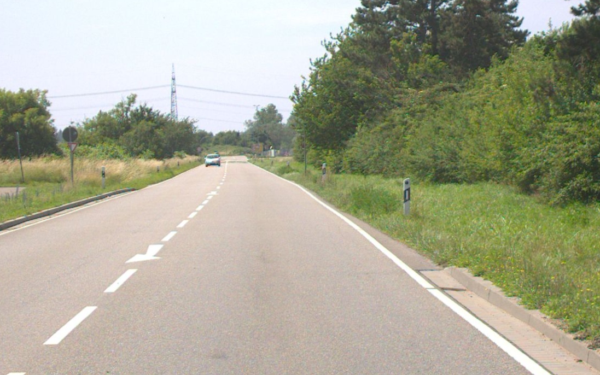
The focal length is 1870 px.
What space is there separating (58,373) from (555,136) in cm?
3143

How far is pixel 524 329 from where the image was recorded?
1621 cm

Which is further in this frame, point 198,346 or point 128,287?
point 128,287

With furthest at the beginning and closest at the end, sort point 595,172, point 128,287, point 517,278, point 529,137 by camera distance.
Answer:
point 529,137, point 595,172, point 128,287, point 517,278

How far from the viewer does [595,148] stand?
3877cm

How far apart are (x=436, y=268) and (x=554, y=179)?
23.6m

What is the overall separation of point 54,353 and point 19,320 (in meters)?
3.44

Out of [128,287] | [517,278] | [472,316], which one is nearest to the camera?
[472,316]

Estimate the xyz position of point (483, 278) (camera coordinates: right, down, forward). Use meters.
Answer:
(2.13, 1.05, 21.74)

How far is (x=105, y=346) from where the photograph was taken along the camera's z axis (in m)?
15.1

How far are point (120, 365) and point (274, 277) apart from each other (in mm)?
9564

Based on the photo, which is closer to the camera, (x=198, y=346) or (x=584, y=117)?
(x=198, y=346)

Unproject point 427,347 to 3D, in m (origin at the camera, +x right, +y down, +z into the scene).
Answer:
(0.99, 1.24, 14.53)

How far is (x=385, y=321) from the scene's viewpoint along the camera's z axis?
17.1 meters

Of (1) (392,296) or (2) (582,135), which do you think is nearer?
(1) (392,296)

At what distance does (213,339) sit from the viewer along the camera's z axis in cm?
1549

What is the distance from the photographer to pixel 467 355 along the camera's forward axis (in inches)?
558

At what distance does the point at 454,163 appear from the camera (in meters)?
65.3

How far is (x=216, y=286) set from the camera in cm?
2160

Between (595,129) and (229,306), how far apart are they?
70.6ft

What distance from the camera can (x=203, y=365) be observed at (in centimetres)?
1366

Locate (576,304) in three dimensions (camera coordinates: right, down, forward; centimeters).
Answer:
(241, 102, 1632)

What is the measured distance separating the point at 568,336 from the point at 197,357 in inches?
122
